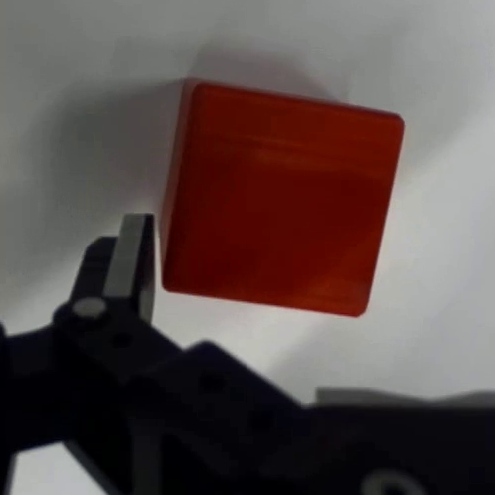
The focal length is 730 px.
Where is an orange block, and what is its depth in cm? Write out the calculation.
Pixel: (281, 167)
Edge pixels: (167, 183), (384, 218)
Span in the image = sqrt((384 - 167)^2 + (218 - 183)^2) = 220 px
Physical span: about 5.4 cm
Distance = focal length * physical span / span in the image = 730 * 5.4 / 220 = 17.9 cm
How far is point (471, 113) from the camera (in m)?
0.223
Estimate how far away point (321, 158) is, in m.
0.176
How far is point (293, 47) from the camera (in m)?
0.214
